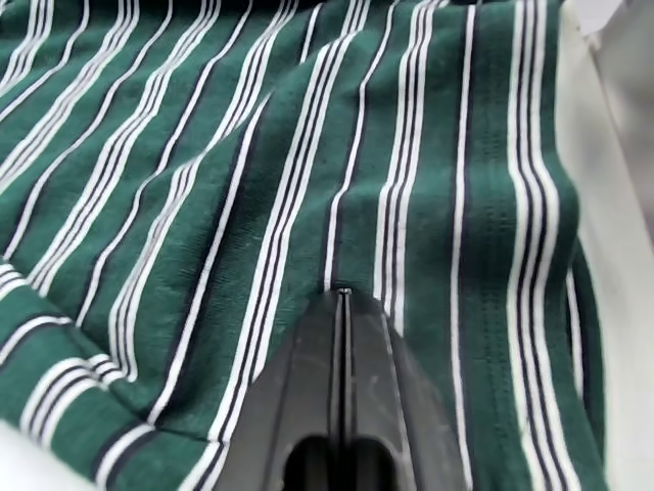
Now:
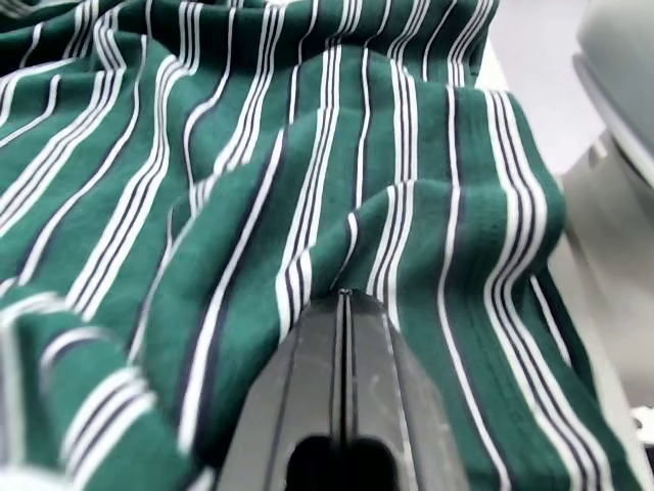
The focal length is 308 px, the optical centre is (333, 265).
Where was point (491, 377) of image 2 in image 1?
moved
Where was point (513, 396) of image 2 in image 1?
moved
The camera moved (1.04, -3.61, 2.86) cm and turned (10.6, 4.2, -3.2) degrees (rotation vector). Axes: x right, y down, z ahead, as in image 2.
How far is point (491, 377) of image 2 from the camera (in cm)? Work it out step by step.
Same point in image 1: it moved, so can't triangulate
Estimated depth ~ 8.6 cm
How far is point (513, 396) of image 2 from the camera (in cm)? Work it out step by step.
Same point in image 1: it moved, so can't triangulate
Estimated depth ~ 8.3 cm
